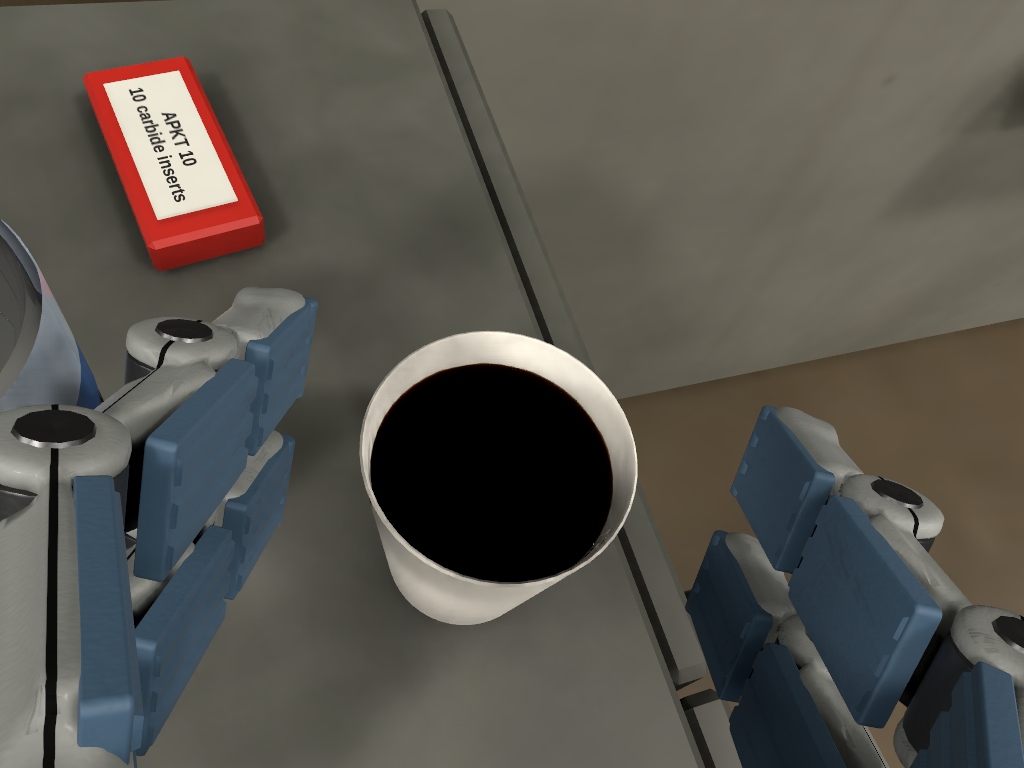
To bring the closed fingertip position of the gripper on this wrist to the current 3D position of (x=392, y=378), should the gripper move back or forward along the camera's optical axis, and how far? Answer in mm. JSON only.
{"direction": "forward", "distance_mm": 58}

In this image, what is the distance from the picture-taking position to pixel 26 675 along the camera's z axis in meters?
0.062

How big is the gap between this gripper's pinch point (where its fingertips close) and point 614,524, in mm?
58

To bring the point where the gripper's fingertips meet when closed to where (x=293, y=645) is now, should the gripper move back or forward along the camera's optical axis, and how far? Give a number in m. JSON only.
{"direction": "forward", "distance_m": 0.094}

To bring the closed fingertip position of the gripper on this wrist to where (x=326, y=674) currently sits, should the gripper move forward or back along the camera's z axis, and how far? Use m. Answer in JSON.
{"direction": "forward", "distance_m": 0.091}

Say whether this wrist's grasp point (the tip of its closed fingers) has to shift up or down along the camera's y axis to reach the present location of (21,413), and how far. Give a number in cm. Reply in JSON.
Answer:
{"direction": "up", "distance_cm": 1.8}

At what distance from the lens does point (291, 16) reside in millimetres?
374

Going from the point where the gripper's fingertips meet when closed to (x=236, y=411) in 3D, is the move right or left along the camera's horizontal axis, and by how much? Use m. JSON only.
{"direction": "left", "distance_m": 0.037}

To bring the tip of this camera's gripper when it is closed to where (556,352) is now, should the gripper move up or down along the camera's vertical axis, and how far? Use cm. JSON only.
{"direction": "up", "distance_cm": 2.9}

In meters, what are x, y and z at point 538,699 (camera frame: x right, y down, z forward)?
(0.008, 0.094, 0.246)

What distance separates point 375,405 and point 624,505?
0.214ft

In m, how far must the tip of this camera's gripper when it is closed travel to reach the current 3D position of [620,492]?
0.066

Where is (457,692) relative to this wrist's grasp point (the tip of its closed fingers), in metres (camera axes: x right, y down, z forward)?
(-0.016, 0.070, 0.095)

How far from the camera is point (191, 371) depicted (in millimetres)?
109

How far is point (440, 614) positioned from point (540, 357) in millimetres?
81

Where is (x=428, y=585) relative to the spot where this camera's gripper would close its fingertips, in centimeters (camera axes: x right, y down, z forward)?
(-2.1, 2.9, 5.8)

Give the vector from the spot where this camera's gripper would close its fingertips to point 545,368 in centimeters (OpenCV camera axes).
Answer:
(0.9, -2.5, 7.6)

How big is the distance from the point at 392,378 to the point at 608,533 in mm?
65

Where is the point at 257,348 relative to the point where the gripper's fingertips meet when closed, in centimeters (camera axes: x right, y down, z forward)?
(-3.8, -2.6, -2.4)

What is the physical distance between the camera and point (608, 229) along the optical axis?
0.961 m
